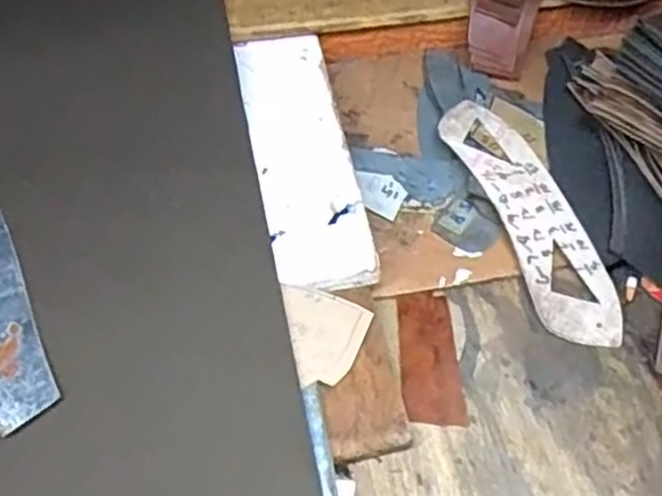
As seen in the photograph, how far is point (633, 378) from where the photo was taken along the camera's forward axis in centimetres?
55.4

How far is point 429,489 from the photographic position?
502 millimetres

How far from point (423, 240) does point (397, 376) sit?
0.486 feet

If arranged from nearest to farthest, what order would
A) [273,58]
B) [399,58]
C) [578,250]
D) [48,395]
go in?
[48,395], [578,250], [273,58], [399,58]

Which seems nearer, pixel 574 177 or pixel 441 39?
pixel 574 177

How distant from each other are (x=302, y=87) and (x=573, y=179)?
281 mm

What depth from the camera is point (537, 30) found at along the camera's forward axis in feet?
2.634

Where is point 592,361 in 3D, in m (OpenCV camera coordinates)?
(0.215, 0.093, 0.565)

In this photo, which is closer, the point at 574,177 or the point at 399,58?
the point at 574,177

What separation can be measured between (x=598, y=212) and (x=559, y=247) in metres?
0.055

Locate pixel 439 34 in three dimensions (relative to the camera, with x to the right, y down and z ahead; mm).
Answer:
(126, -247, 797)

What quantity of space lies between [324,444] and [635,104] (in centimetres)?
42.0

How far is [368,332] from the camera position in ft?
1.815

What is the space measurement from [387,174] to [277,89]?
0.462ft

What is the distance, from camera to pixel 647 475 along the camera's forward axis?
50.5 cm

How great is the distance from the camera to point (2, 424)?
48.3 cm

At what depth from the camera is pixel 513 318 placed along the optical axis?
1.942 feet

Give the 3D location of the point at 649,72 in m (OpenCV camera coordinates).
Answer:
(0.280, -0.154, 0.603)

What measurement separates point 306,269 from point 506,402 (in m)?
0.191

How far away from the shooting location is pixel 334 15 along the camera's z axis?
737 mm

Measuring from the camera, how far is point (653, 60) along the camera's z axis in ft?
1.939

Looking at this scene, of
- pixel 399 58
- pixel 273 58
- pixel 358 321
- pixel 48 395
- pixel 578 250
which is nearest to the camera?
pixel 48 395

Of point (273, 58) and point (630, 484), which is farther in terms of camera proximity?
point (273, 58)
